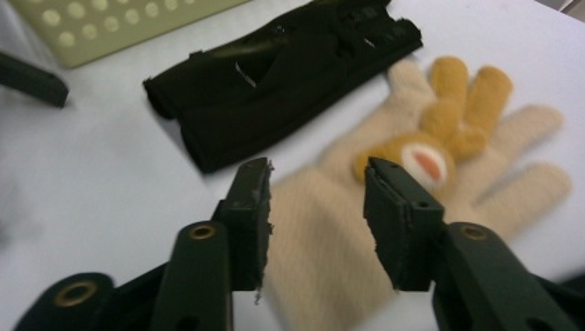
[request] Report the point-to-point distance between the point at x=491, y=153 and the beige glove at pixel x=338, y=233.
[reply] 97mm
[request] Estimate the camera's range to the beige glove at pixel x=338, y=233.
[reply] 132mm
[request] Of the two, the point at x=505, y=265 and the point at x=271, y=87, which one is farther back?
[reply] The point at x=271, y=87
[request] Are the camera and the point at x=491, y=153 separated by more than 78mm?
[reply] Yes
